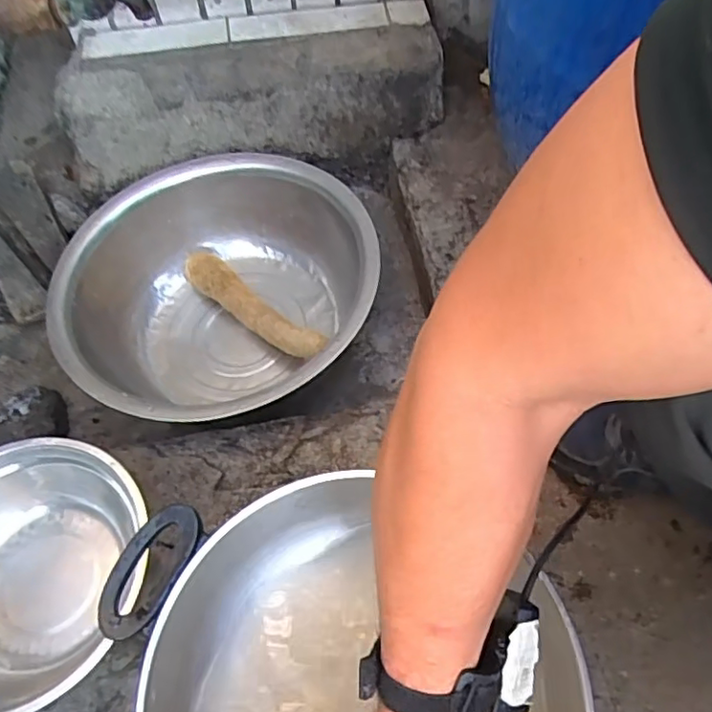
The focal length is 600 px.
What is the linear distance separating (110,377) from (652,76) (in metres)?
0.71

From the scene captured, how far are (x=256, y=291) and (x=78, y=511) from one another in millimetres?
419

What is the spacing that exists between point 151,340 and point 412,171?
0.47 m

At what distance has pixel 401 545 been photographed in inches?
11.52

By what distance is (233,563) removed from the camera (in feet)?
1.65

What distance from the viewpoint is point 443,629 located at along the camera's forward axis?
0.999 feet

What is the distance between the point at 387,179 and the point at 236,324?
1.160ft

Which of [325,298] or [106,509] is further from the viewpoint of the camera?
[325,298]

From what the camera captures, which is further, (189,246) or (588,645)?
(189,246)

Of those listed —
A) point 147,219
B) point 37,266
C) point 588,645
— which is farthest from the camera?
point 147,219

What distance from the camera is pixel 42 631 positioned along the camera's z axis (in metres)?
0.60

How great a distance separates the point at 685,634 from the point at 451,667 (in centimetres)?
38.4

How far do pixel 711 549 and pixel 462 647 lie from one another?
42.4 centimetres

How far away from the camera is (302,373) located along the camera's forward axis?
2.224 ft

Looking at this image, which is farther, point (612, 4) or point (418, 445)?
point (612, 4)

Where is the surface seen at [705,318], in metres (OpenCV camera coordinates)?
(0.106, -0.011, 0.182)

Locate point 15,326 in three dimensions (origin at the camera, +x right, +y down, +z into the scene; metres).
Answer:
(-0.535, -0.046, 0.947)

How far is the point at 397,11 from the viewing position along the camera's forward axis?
959 millimetres

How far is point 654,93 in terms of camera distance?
0.18 m

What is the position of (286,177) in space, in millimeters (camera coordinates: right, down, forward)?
(-100, -257, 867)

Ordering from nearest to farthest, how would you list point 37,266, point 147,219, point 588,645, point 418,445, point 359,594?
point 418,445 → point 359,594 → point 588,645 → point 37,266 → point 147,219

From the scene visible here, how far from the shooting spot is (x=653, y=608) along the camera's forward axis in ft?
1.93

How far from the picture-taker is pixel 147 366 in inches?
34.05
